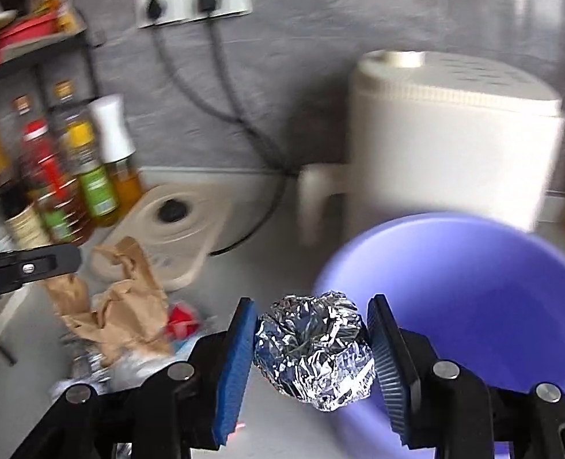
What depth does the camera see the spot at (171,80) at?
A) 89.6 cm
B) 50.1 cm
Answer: B)
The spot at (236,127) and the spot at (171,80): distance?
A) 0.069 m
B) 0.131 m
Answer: B)
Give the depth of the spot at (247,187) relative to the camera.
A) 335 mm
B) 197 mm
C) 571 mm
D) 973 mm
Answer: C)
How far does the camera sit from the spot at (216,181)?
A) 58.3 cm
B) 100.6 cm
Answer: A)
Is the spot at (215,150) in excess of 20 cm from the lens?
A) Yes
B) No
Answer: A)
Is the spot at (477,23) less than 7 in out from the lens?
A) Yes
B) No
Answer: B)
